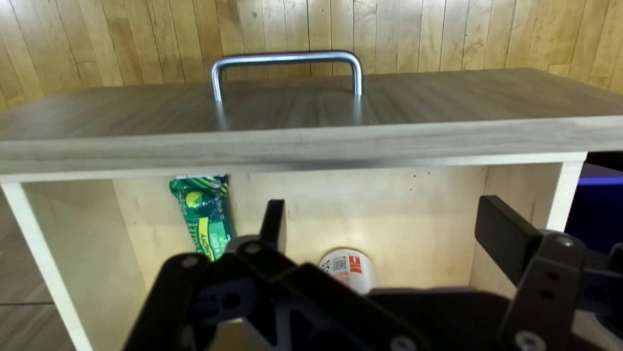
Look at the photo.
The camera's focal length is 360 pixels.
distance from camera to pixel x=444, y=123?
18.7 centimeters
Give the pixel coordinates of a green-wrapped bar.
x=204, y=217
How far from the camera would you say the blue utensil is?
Can't see any blue utensil
